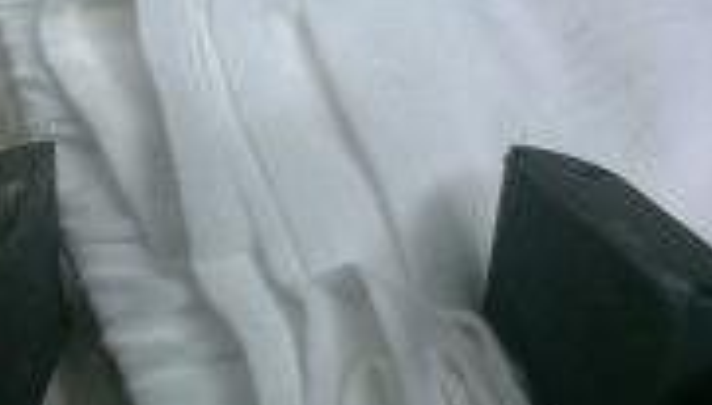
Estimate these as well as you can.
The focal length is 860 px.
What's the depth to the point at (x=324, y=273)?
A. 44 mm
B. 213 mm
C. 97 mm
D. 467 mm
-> C. 97 mm
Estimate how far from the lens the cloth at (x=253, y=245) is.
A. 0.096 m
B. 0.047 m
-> A. 0.096 m
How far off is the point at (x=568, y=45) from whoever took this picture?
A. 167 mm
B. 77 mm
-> A. 167 mm
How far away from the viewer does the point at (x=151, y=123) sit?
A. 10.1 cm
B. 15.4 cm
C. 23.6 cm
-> A. 10.1 cm
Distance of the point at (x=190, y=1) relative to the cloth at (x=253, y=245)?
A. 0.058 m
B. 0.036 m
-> B. 0.036 m
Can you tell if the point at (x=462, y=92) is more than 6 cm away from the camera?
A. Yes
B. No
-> A. Yes
